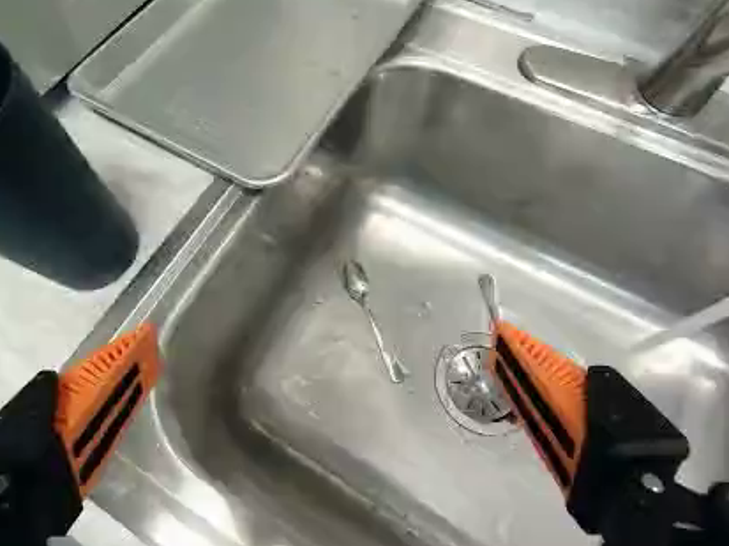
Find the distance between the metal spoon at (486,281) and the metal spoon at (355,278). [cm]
16.9 cm
